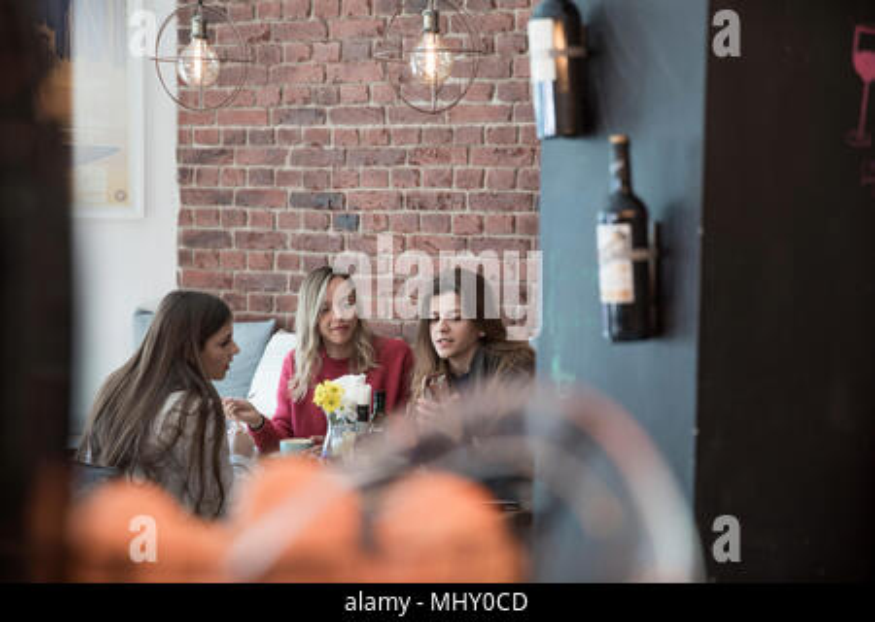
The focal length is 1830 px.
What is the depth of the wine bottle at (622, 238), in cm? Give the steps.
Edges: (619, 133), (628, 341)
Physical size: about 30.0 cm
Size in the image = sqrt((628 - 619)^2 + (341 - 133)^2) = 208 px
Depth = focal length * physical size / size in the image = 1830 * 30.0 / 208 = 263.9 cm
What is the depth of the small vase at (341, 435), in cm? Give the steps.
Edges: (345, 418), (335, 458)
Physical size: about 11.5 cm
Size in the image = sqrt((345 - 335)^2 + (458 - 418)^2) = 41 px
Depth = focal length * physical size / size in the image = 1830 * 11.5 / 41 = 513.3 cm
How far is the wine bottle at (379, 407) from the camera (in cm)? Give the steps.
Edges: (377, 390), (374, 430)
Physical size: about 11.5 cm
Size in the image = sqrt((377 - 374)^2 + (430 - 390)^2) = 40 px
Depth = focal length * physical size / size in the image = 1830 * 11.5 / 40 = 526.1 cm
